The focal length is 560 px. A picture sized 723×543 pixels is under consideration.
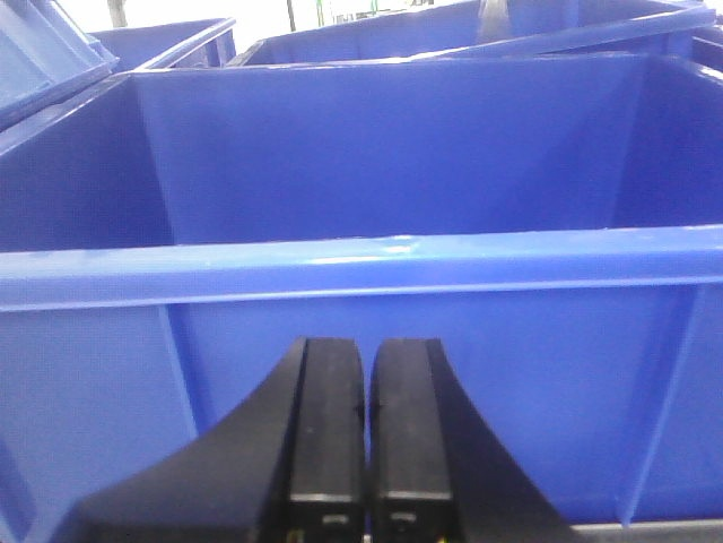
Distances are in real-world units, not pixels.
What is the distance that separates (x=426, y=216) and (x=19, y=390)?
1.244ft

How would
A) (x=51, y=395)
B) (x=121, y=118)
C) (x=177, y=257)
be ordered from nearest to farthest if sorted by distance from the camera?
(x=177, y=257) → (x=51, y=395) → (x=121, y=118)

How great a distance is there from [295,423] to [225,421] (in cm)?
1.1

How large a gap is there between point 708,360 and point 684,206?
230mm

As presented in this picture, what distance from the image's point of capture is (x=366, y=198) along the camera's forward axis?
20.69 inches

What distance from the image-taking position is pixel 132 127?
477 millimetres

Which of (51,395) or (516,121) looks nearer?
(51,395)

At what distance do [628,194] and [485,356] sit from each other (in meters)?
0.35

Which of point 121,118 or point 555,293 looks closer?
point 555,293

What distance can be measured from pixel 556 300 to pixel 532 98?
1.054 ft

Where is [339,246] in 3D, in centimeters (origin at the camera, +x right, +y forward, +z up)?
(-0.3, 19.5, 0.0)

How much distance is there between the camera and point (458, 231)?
53.8cm

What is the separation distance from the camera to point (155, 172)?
0.51 metres

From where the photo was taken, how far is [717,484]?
0.878ft

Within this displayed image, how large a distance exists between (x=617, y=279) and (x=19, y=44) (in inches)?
18.80

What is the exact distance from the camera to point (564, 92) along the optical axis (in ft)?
1.58

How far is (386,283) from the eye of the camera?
0.626 feet

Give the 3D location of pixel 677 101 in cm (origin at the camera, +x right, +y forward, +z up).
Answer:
(25.2, 43.0, 11.1)

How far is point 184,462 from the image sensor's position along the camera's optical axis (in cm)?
7.5

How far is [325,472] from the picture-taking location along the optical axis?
3.21 inches

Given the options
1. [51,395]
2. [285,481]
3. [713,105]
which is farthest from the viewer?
[713,105]

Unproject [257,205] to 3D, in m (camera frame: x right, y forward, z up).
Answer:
(-0.088, 0.535, 0.040)
